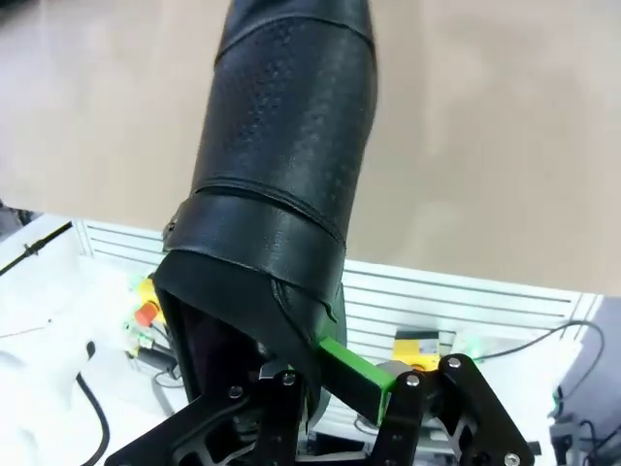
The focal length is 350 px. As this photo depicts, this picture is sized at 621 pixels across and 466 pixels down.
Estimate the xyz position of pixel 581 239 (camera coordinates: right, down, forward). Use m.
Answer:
(0.261, -0.001, 0.266)

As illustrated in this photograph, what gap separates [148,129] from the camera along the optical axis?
34.5cm

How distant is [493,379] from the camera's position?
47.4 centimetres

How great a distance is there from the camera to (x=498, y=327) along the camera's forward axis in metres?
0.50

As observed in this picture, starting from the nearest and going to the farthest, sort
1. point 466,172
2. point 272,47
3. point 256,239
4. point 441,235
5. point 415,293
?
point 256,239 → point 272,47 → point 466,172 → point 441,235 → point 415,293

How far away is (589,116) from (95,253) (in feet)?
2.95

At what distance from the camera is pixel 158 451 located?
0.236 feet

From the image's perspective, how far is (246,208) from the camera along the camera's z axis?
10.5 cm

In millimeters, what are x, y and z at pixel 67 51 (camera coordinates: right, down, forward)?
(-305, -236, 320)

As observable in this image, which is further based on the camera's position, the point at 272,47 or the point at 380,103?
the point at 380,103

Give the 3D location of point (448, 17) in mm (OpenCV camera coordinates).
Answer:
(107, -170, 217)

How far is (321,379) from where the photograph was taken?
0.12 m

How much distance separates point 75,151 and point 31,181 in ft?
0.55

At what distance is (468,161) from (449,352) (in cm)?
38.2

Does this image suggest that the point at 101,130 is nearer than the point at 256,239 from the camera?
No

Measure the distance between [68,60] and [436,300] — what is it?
0.62 metres

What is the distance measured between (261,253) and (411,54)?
0.23m

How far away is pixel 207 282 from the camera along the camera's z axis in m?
0.10

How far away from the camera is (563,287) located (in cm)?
29.6

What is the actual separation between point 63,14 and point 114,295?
1.800 feet

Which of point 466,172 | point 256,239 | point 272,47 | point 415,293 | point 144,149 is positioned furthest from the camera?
point 415,293

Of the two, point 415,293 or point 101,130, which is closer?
point 101,130

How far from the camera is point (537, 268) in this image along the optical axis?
0.30m
